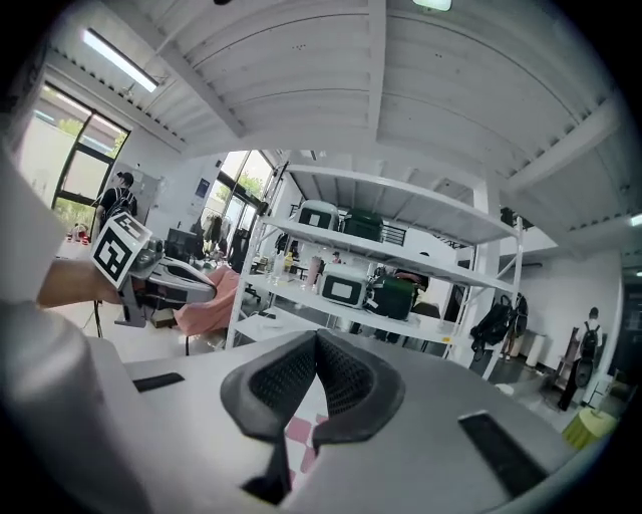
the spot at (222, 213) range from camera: 411.3 cm
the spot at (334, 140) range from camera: 159.5 cm
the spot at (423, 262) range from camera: 77.8 cm
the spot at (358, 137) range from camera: 150.9 cm
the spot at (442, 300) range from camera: 275.4 cm
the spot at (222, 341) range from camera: 142.6 cm
